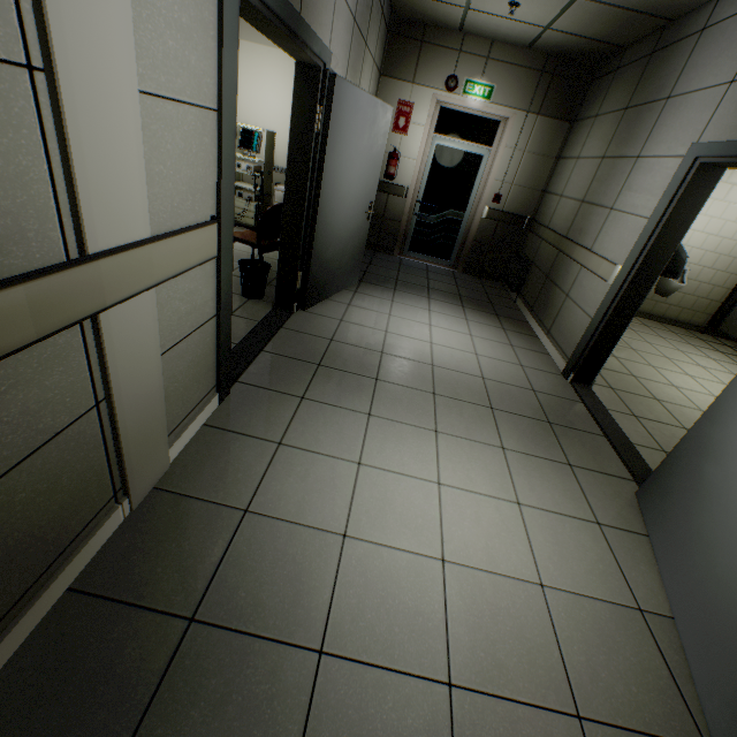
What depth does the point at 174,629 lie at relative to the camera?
135 centimetres

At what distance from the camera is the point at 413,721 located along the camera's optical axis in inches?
50.1

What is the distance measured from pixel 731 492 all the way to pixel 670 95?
3.68m

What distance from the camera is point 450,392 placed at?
3191 millimetres

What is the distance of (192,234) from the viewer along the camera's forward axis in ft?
5.15

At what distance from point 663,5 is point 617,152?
1174mm

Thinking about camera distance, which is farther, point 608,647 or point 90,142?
point 608,647

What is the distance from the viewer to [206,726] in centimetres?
116

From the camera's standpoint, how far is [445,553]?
1.85 meters

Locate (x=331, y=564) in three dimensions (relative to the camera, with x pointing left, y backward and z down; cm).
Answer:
(17, -168, 89)

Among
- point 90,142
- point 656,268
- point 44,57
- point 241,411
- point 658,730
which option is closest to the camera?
point 44,57

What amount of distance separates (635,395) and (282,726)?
14.0 ft

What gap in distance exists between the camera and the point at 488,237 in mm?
6641

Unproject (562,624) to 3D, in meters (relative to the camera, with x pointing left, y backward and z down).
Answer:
(-0.88, -1.67, 1.16)

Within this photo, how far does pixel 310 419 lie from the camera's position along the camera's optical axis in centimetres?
249

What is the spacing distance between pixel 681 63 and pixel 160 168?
4.61 metres

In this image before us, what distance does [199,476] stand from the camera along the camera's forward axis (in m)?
1.93

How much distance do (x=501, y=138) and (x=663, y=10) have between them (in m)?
2.56

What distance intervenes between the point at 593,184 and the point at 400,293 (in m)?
2.65

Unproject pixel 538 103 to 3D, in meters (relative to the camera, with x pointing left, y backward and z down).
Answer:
(-2.59, -5.62, -4.05)

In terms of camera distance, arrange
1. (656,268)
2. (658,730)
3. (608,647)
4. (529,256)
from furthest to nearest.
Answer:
(529,256) > (656,268) > (608,647) > (658,730)

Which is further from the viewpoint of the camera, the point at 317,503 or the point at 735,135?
the point at 735,135

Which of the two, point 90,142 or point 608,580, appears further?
point 608,580
